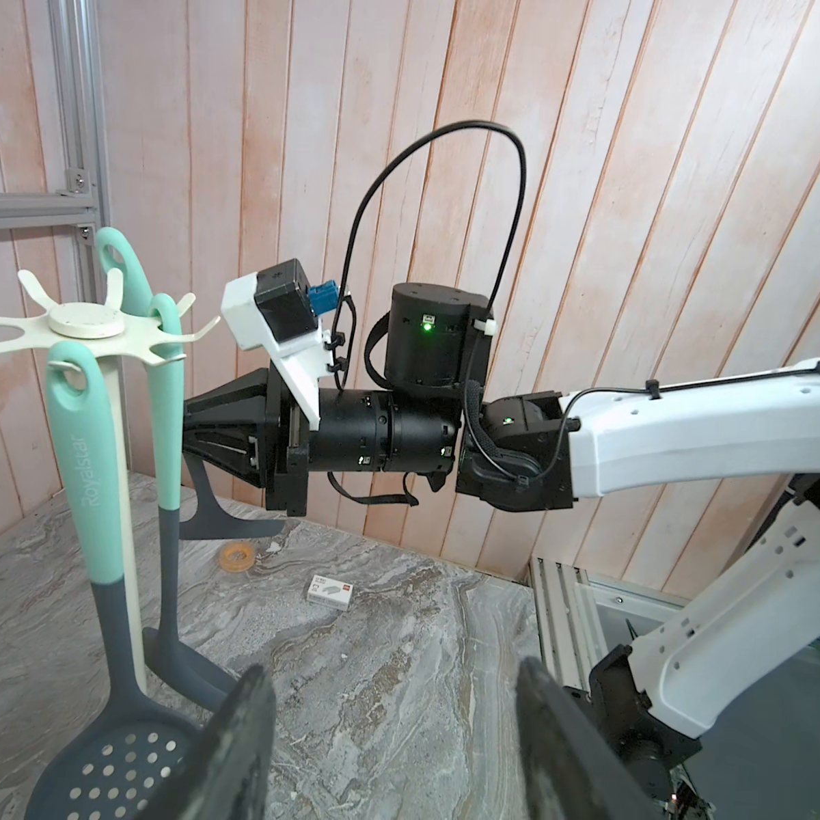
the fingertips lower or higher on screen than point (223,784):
Higher
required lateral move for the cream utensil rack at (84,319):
Left
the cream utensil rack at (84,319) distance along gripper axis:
4.9 inches
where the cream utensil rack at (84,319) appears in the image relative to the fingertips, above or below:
Above
